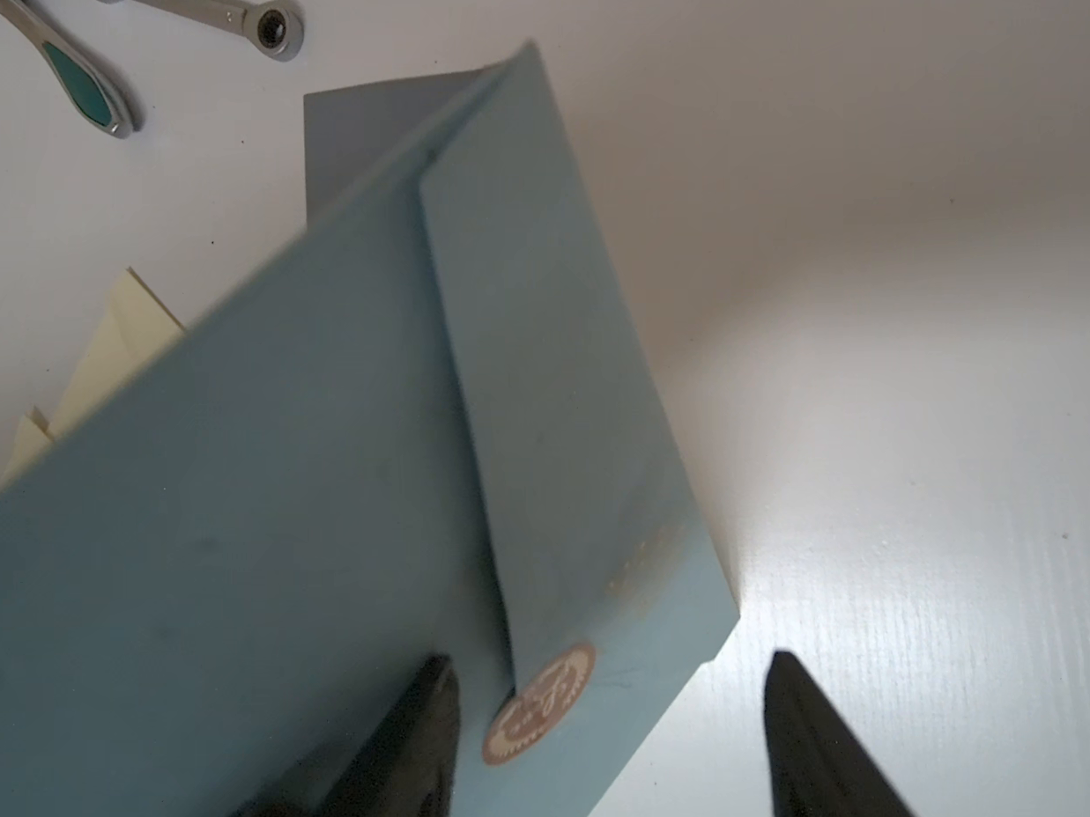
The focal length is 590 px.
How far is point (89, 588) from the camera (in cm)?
5.5
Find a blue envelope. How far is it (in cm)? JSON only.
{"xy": [292, 523], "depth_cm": 6.8}
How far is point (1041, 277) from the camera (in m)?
0.20
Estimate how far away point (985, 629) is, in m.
0.20
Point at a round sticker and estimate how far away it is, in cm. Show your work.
Pixel: (539, 703)
Edge pixels: (484, 759), (595, 653)
Size in the image = sqrt((595 - 484)**2 + (759 - 653)**2) = 153 px
Physical size ~ 3.2 cm
Distance from the camera = focal length * physical size / size in the image = 590 * 3.2 / 153 = 12.3 cm
